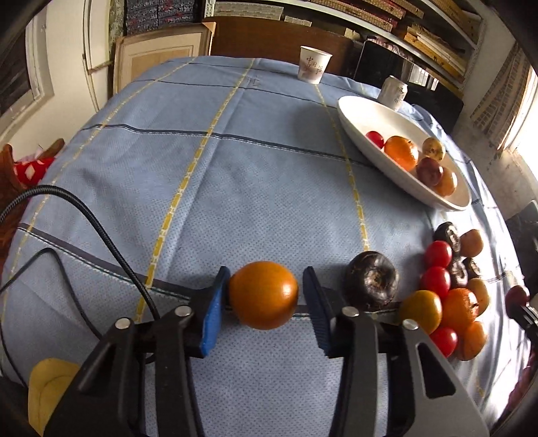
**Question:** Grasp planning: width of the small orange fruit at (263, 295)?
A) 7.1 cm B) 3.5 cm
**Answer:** B)

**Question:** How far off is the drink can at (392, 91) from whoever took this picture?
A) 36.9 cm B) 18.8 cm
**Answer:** A)

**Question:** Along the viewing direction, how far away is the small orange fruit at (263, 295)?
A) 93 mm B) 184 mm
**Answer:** A)

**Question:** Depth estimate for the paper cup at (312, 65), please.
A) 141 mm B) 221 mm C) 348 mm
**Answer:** C)

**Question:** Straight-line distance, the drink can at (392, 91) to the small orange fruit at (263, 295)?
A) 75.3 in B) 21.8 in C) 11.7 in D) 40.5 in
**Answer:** B)

